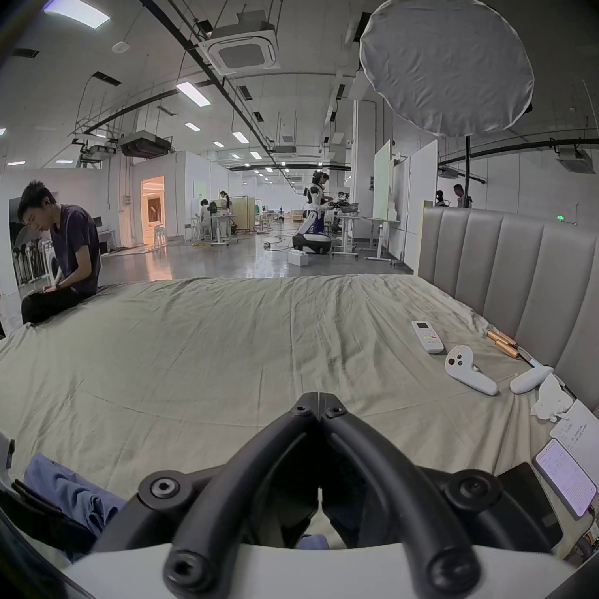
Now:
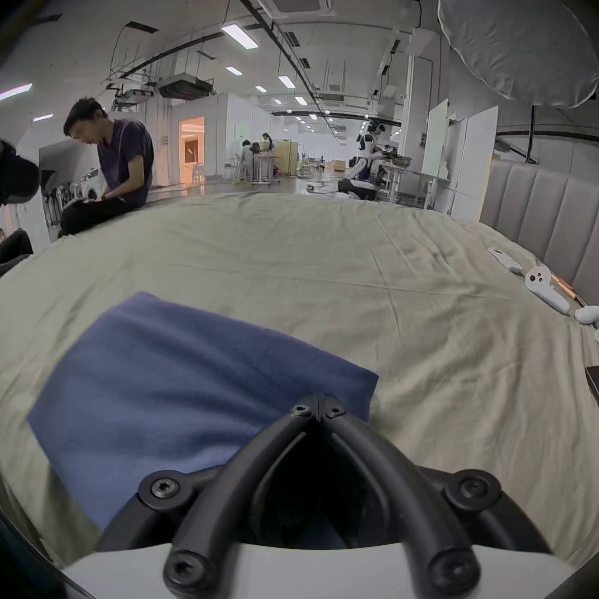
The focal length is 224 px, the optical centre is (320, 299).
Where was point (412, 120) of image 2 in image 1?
[360, 164]
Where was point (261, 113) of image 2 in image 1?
[219, 170]
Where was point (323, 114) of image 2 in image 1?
[279, 166]
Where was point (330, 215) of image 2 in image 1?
[244, 316]
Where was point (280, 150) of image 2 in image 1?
[238, 206]
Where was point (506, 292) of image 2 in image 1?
[407, 396]
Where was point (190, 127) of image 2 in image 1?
[152, 185]
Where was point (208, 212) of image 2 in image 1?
[139, 317]
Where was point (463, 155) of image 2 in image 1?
[409, 194]
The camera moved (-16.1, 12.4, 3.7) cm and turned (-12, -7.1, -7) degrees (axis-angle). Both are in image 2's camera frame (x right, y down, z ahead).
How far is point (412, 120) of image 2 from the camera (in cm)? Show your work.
In image 1: (360, 164)
Lens distortion: too large to triangulate
Estimated depth ≈ 401.7 cm
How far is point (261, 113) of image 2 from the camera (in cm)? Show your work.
In image 1: (219, 170)
Lens distortion: too large to triangulate
Estimated depth ≈ 529.3 cm
